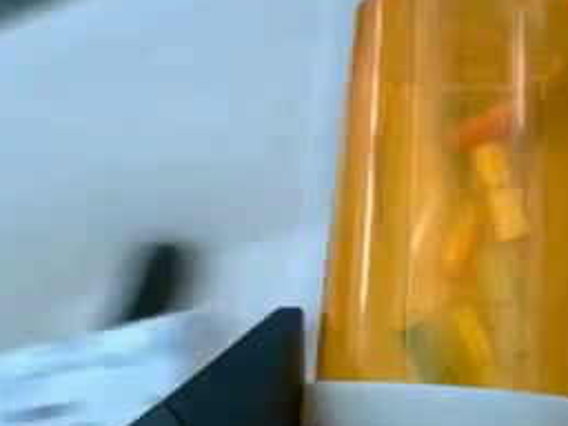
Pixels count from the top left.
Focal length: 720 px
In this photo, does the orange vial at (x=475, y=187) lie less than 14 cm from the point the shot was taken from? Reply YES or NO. YES
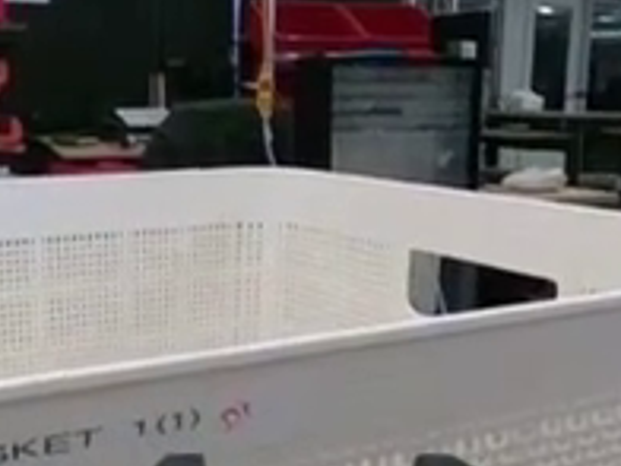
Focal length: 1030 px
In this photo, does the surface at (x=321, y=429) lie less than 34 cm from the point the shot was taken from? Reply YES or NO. YES
